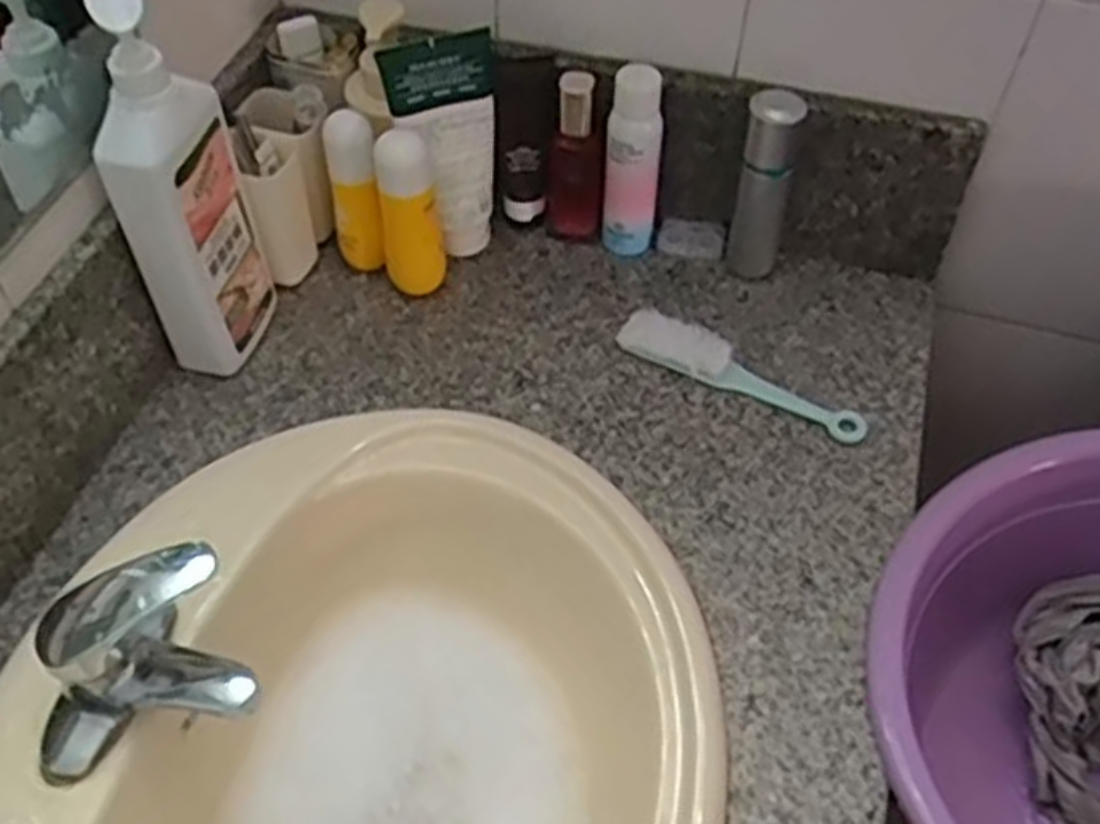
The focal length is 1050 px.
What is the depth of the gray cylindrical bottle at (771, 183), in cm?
86.9
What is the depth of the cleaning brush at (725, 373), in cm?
83.4
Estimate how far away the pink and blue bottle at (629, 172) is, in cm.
88.1
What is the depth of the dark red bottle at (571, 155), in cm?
89.1
